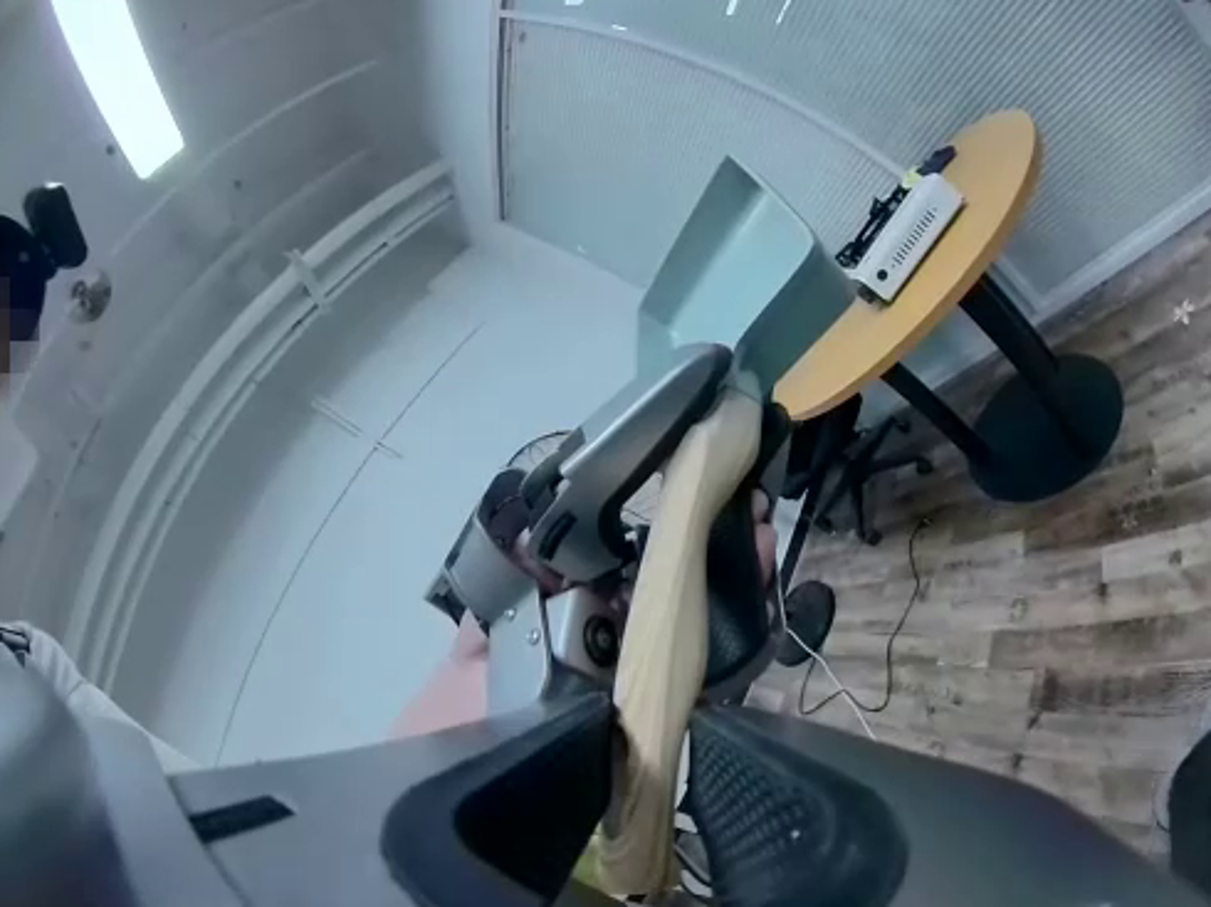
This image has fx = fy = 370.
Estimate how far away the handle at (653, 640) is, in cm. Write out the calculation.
Real size ≈ 2.5 cm
Opposite edges: (622, 634), (707, 651)
Size in pixels = √((707 − 622)² + (651 − 634)²) = 87 px
Distance from the camera = focal length × real size ÷ size in pixels = 370 × 2.5 ÷ 87 = 10.6 cm
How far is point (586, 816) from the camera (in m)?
0.084
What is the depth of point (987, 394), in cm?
111.7
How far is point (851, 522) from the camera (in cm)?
158.2
